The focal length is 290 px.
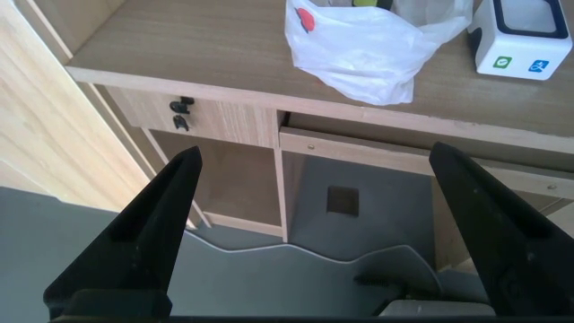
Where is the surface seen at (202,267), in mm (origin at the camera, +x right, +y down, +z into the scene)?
(-272, 330, 987)

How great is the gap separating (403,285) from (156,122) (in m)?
0.854

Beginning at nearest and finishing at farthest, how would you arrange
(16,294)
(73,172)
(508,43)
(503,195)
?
(503,195), (508,43), (73,172), (16,294)

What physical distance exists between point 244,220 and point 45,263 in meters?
0.708

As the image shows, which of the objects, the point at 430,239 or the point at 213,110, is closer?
the point at 213,110

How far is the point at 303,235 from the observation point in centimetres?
104.3

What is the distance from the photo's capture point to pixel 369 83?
0.361 meters

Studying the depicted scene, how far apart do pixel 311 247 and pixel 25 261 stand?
0.982 metres

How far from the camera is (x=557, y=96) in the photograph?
0.405 m

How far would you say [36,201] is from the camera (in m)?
1.163

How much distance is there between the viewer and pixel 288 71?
43.1cm

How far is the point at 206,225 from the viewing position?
1074mm

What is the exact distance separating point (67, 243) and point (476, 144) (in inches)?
49.61

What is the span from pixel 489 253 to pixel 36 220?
1435 millimetres

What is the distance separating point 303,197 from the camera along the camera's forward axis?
1.132 m

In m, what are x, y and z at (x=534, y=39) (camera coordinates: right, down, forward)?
(0.325, -0.168, 0.381)

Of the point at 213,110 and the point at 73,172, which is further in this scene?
the point at 73,172

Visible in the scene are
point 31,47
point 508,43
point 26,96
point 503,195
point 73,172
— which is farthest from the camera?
point 73,172

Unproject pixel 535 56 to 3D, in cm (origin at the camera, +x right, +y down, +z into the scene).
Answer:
(33.6, -15.0, 39.0)

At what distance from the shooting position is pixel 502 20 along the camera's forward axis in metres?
0.396

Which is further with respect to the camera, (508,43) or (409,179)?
(409,179)

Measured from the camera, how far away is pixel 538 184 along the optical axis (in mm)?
472

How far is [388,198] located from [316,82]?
32.27 inches
